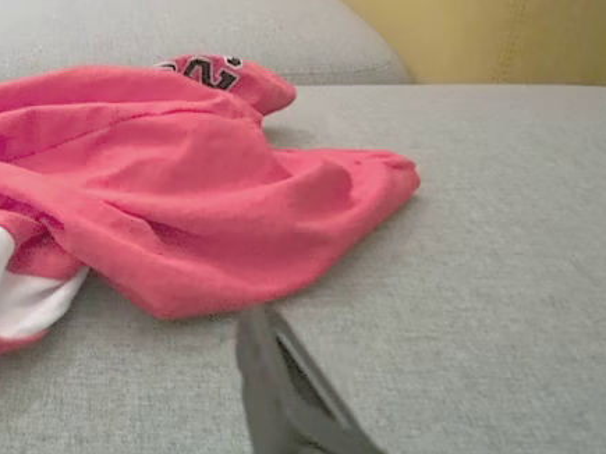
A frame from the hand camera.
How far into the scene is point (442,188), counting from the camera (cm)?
36.9

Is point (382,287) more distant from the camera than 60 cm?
No

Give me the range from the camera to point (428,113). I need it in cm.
46.7

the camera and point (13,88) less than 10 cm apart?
No

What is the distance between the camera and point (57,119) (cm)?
27.5

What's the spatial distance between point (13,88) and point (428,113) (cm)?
26.3

